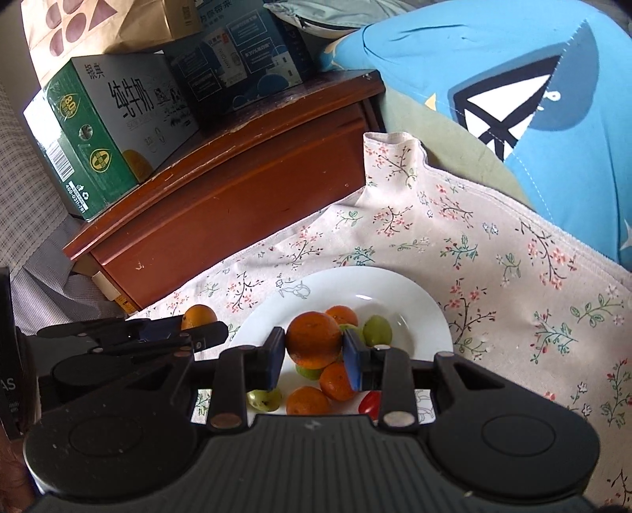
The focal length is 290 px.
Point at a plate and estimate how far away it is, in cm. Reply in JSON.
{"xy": [371, 291], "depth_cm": 26.8}
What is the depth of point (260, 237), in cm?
39.9
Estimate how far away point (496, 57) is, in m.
0.116
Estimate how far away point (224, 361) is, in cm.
8.6
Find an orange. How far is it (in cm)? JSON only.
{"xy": [312, 335], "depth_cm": 13.5}
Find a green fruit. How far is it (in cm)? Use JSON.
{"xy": [262, 399], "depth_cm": 20.8}
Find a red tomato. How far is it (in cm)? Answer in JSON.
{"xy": [369, 407], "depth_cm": 18.0}
